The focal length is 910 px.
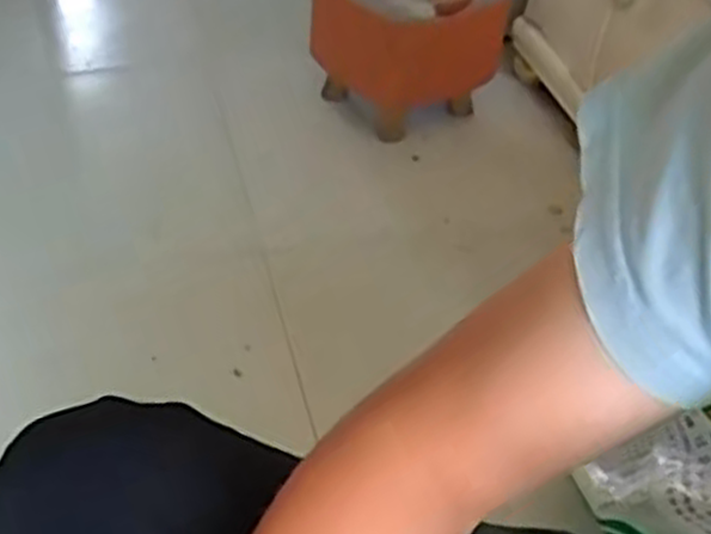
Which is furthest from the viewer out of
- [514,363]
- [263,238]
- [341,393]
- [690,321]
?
[341,393]

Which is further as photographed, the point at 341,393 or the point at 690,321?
the point at 341,393

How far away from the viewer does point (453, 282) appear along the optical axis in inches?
58.11

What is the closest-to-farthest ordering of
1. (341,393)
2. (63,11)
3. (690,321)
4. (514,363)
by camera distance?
(690,321) → (514,363) → (341,393) → (63,11)

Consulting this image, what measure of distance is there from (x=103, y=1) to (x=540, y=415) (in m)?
1.81

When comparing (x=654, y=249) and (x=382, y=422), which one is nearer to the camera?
(x=654, y=249)

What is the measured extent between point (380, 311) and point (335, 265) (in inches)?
4.71

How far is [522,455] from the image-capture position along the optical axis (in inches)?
14.01

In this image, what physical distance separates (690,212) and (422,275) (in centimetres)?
113.7

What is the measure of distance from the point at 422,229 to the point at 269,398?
346 mm

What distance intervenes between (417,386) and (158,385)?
0.96m

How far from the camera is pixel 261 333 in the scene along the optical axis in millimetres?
1316

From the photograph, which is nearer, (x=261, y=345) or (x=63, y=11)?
(x=261, y=345)

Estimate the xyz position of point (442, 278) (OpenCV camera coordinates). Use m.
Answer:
(0.139, 0.019, 1.459)

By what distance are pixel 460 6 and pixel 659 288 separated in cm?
117.0

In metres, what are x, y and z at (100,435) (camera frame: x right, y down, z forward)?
(-0.126, 0.084, 0.444)

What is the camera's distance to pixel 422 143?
4.806 ft

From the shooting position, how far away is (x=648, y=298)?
0.31m

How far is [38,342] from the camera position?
1358mm

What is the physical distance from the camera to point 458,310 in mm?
1497

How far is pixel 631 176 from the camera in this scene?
332mm

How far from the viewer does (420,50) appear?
4.489 ft

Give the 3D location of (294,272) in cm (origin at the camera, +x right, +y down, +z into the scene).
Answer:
(-9.0, 0.9, 133.1)
